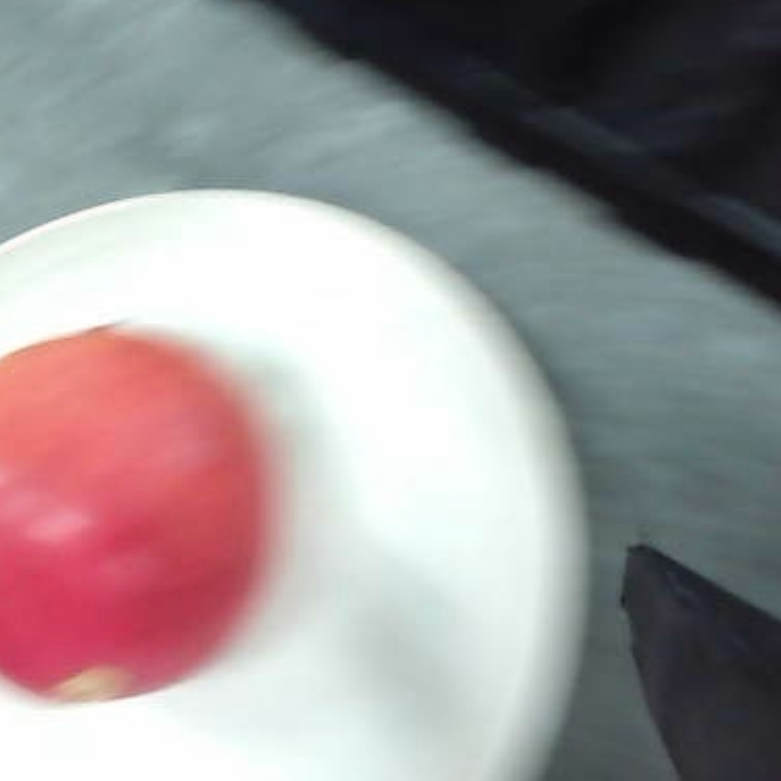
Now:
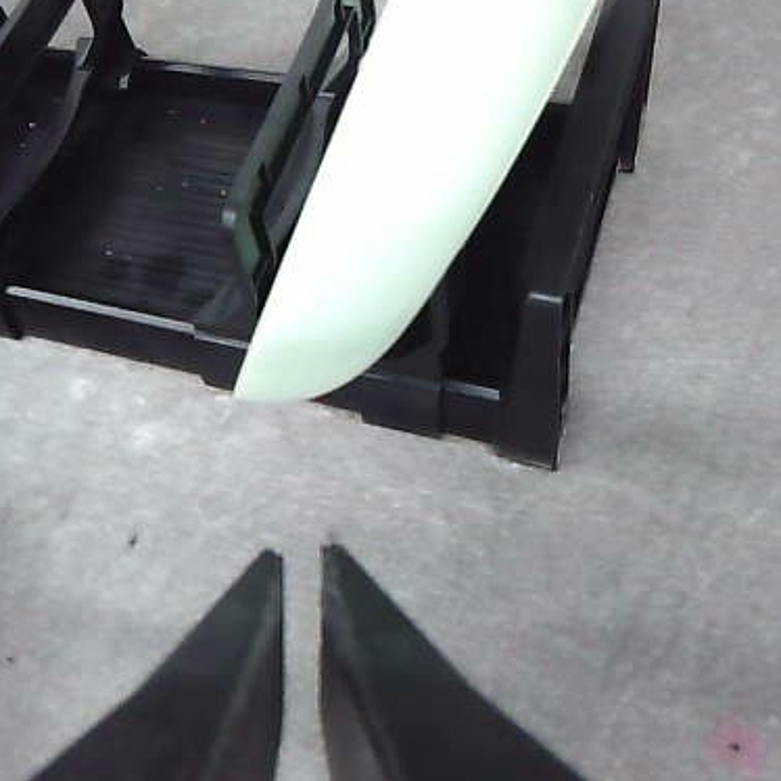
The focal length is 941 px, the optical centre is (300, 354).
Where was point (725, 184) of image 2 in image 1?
out of view
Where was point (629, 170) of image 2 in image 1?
out of view
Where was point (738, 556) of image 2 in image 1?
out of view
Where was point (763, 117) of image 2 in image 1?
out of view
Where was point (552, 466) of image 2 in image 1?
out of view
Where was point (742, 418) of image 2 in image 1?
out of view
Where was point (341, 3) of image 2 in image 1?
out of view
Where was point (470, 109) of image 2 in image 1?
out of view
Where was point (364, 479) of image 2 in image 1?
out of view
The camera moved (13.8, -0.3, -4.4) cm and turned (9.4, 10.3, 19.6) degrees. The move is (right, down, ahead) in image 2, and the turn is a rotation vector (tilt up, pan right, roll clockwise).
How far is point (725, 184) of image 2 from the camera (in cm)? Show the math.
Match in image 1: out of view, so can't triangulate
Depth ≈ 29.1 cm
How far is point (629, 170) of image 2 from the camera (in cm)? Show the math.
Match in image 1: out of view, so can't triangulate
Depth ≈ 29.9 cm
